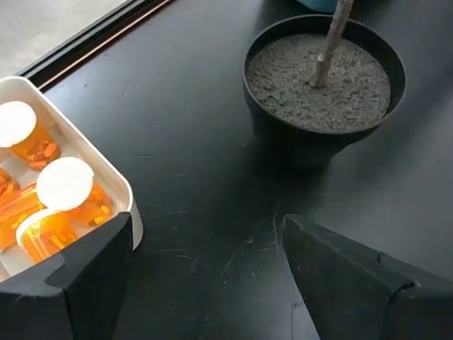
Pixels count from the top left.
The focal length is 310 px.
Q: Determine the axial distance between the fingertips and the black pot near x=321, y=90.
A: 15.7 cm
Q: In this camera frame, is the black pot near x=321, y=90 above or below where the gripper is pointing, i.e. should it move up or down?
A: up
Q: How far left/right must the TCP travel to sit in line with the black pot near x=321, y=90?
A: right 10.2 cm
